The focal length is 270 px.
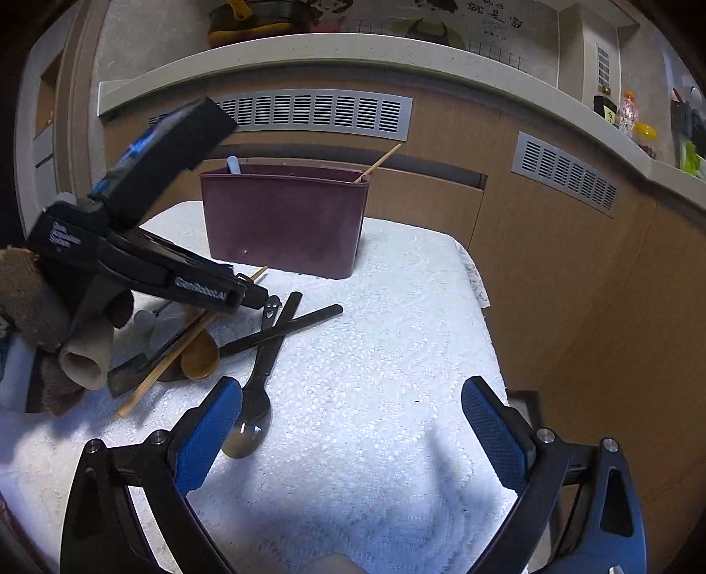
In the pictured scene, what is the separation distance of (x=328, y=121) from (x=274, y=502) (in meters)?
0.49

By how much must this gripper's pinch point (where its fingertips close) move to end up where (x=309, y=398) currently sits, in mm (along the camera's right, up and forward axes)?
(-29, -27, 39)

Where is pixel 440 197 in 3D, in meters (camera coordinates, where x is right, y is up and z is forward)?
(0.153, 0.177, 0.428)

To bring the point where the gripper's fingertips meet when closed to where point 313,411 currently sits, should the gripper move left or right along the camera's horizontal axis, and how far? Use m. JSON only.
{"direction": "left", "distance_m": 0.025}

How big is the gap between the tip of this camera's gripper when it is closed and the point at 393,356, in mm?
84

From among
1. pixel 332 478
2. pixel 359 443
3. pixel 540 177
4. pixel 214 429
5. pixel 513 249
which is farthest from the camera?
pixel 513 249

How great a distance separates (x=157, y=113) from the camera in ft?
1.23

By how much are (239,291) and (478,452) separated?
0.578 ft

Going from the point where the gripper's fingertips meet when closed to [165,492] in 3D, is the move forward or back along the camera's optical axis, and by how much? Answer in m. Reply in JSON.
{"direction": "back", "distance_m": 0.088}

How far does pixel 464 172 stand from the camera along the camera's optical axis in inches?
15.84

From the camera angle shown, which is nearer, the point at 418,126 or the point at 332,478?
the point at 332,478

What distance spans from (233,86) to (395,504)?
60.5 centimetres

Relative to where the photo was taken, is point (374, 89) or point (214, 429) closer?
point (214, 429)

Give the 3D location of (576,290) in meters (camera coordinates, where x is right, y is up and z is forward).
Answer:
(0.516, 0.021, 0.466)

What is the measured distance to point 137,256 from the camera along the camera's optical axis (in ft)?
0.28

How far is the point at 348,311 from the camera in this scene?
0.24 m

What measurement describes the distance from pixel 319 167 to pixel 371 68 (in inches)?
9.01

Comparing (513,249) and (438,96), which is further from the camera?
(513,249)

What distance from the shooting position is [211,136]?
10.2 centimetres

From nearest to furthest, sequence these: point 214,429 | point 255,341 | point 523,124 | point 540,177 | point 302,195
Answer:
point 214,429 → point 255,341 → point 302,195 → point 523,124 → point 540,177

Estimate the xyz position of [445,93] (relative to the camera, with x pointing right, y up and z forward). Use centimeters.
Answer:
(15.2, 33.1, 32.5)

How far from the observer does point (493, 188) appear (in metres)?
0.40

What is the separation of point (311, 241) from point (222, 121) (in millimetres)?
167

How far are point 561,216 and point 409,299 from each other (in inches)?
15.85

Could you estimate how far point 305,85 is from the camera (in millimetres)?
348

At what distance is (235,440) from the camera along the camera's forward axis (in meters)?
0.13

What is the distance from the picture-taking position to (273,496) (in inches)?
4.37
